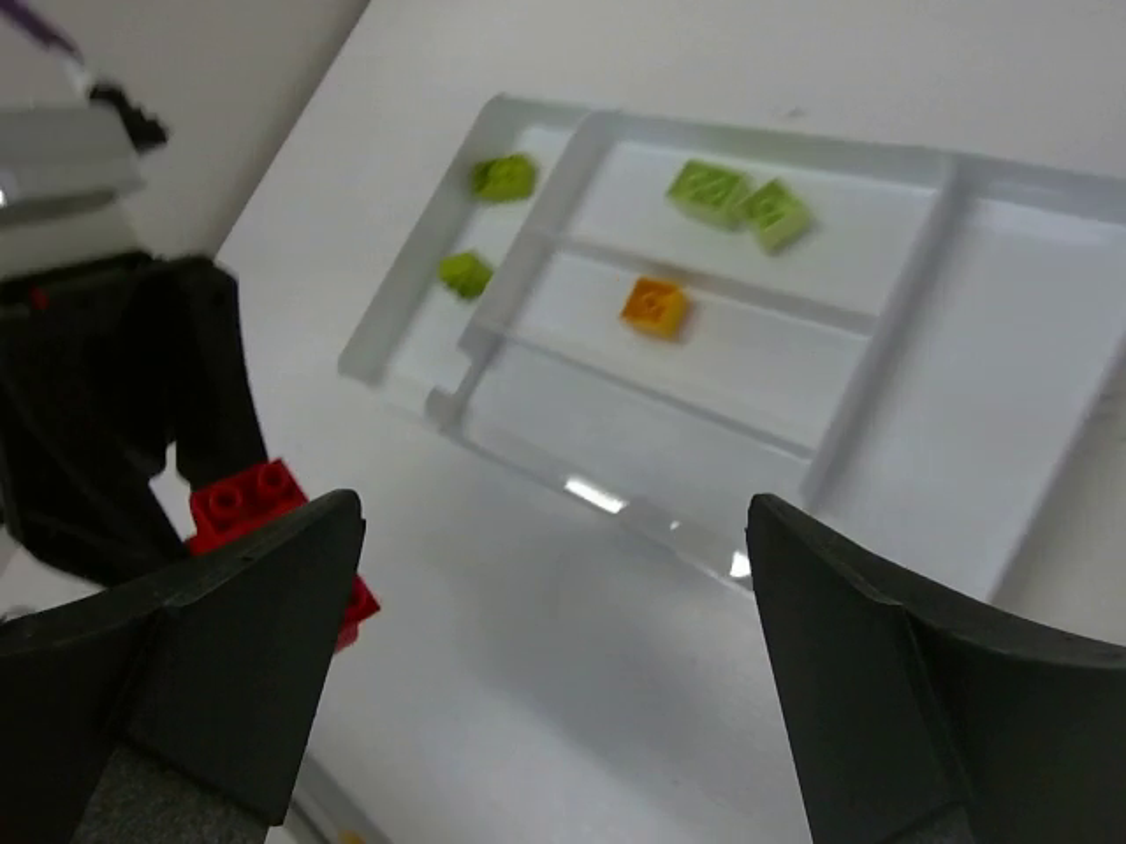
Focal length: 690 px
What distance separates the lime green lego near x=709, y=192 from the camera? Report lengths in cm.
Approximately 45.4 cm.
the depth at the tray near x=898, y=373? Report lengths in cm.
Roughly 37.9 cm.
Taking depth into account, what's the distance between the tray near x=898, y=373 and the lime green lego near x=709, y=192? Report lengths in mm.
About 170 mm apart.
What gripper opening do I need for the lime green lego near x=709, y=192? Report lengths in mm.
My estimate is 37 mm.
